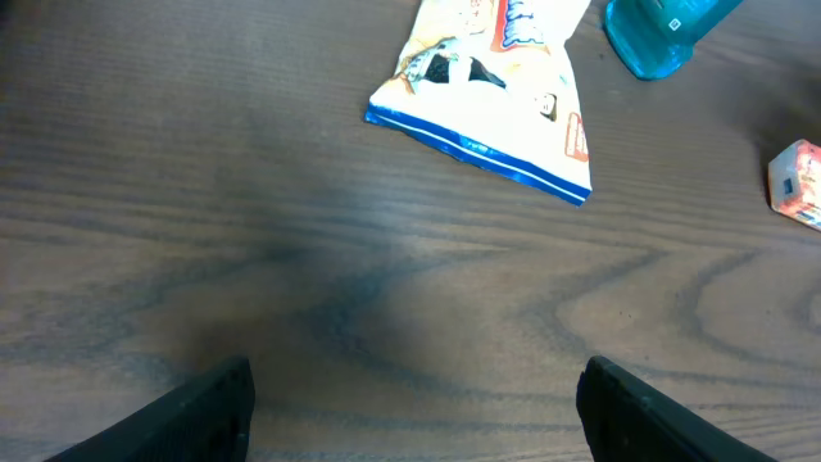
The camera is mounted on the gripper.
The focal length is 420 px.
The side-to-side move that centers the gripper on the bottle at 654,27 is eighteen centimetres right.
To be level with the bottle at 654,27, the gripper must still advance twenty-seven centimetres.
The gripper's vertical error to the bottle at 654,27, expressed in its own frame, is seven centimetres up.
